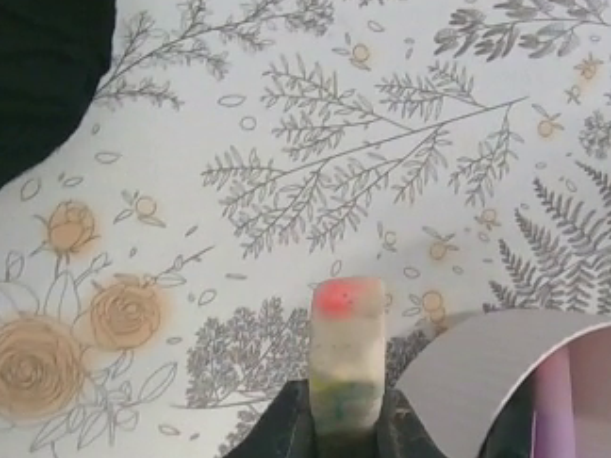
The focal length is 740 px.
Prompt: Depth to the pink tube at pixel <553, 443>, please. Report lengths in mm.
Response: 243 mm

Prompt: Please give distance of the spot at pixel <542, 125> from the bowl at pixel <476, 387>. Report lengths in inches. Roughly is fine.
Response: 6 in

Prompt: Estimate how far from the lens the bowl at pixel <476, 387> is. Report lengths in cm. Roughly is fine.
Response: 27 cm

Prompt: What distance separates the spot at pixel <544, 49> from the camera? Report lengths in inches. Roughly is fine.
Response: 15 in

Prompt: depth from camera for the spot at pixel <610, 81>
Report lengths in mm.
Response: 391 mm

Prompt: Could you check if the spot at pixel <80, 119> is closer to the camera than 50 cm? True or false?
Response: True

